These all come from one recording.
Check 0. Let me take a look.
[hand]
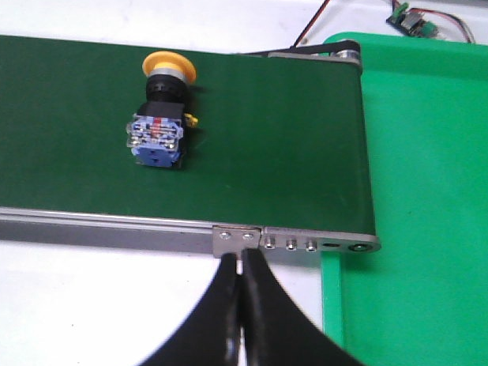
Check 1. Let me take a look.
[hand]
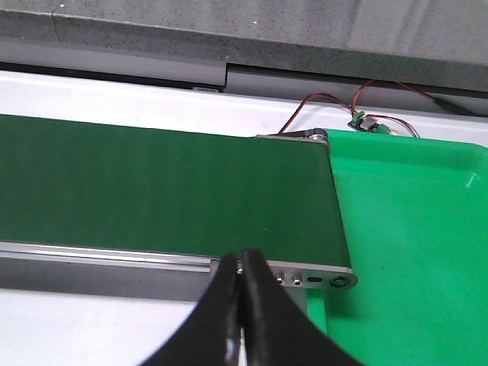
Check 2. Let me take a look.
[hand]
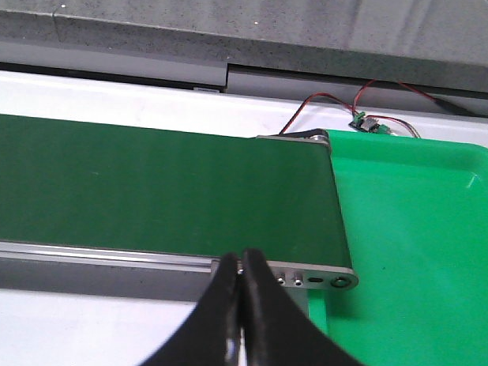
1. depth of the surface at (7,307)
Roughly 32.1 cm.
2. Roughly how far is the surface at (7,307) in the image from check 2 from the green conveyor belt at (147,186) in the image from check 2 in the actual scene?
It comes to 14.9 cm.
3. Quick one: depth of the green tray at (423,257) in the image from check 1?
It's roughly 39.6 cm from the lens.
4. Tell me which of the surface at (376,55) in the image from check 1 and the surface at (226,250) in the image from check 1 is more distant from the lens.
My answer is the surface at (376,55) in the image from check 1.
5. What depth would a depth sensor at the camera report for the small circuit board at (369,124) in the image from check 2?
53.4 cm, roughly.
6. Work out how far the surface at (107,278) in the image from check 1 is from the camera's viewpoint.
Roughly 32.3 cm.
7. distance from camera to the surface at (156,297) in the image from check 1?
Depth: 34.1 cm.
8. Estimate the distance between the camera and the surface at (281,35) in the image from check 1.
Its depth is about 51.6 cm.
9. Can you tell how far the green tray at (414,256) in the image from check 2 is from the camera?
Around 39.6 cm.
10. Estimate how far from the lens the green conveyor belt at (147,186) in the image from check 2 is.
The green conveyor belt at (147,186) in the image from check 2 sits about 33.8 cm away.
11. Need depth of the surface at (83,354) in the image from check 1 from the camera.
30.2 cm.
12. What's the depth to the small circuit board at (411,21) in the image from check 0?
About 43.1 cm from the camera.
